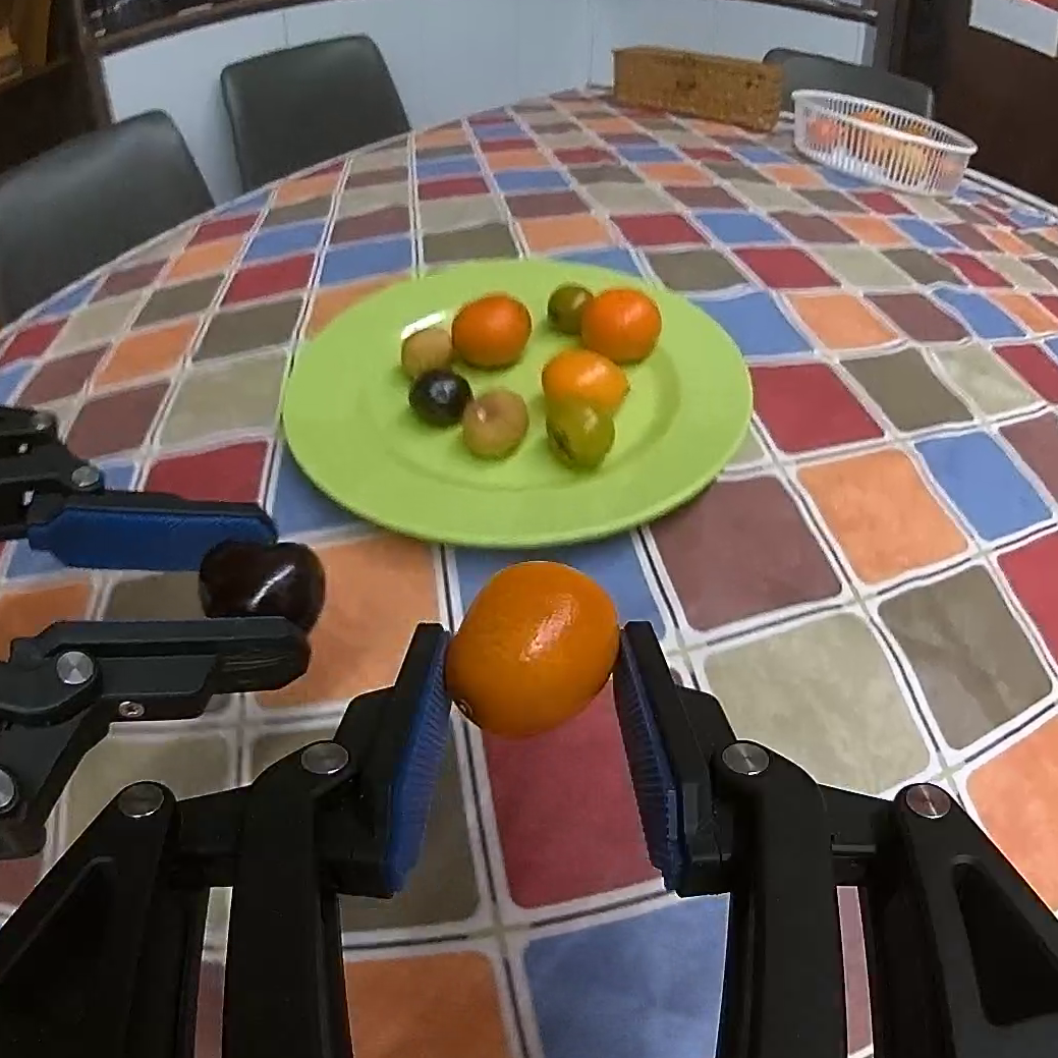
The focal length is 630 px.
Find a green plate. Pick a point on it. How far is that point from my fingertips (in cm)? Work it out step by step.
Where the fingertips would meet: at (538, 644), depth ≈ 12.9 cm
Green plate: at (356, 437), depth ≈ 27.1 cm
Forward = object depth − fingertip depth = 27.1 − 12.9 = 14.2 cm
Right of the fingertips ≈ -7.9 cm
Down from the fingertips ≈ -5.1 cm
Straight-line distance = √(forward² + right² + down²) = √(14.2² + (-7.9)² + (-5.1)²) = 17.0 cm
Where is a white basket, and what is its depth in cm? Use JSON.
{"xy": [866, 138], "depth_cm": 62.2}
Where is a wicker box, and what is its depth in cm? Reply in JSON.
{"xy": [718, 88], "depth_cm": 78.0}
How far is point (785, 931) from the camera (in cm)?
4.7
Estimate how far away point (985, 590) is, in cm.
21.5
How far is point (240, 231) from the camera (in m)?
0.515
